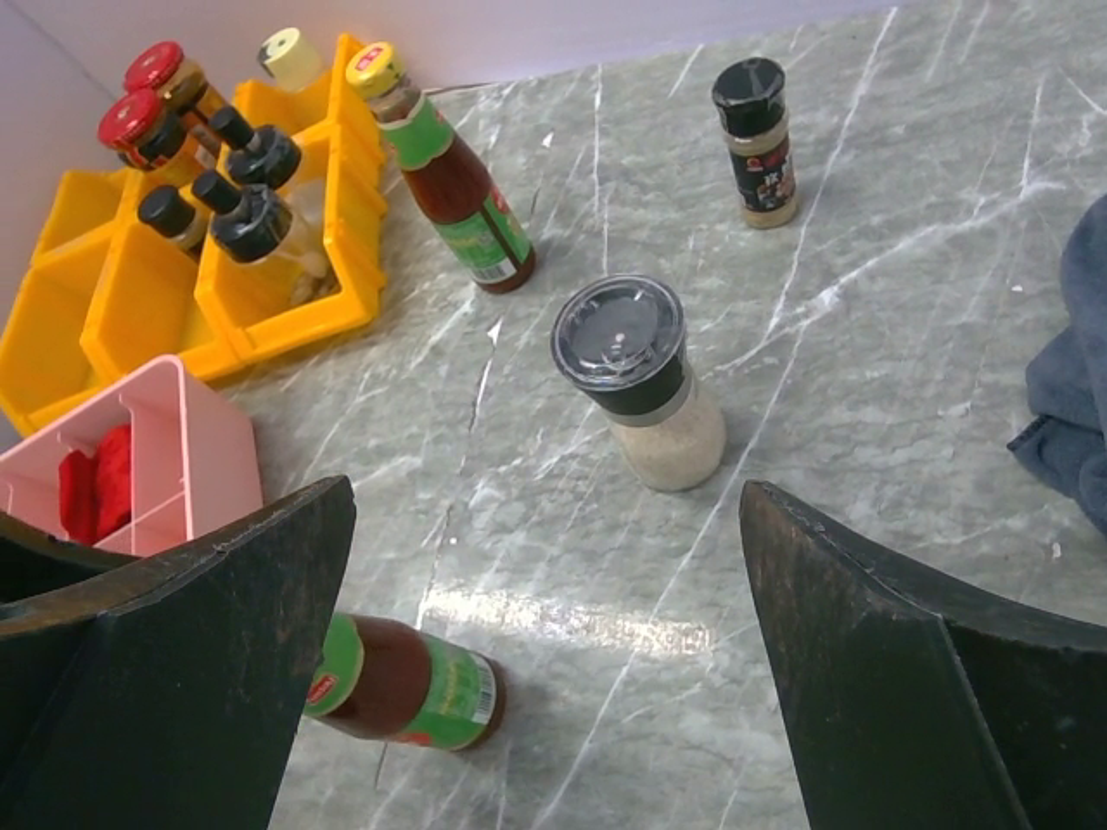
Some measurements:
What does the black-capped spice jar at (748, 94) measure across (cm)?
3.7 centimetres
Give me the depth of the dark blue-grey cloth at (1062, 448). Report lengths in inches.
Close to 13.0 inches.
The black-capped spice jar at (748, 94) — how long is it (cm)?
10.8 centimetres, roughly.
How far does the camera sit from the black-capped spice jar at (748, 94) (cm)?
Close to 38.2 centimetres.
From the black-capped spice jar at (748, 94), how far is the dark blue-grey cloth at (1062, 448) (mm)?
That's roughly 248 millimetres.
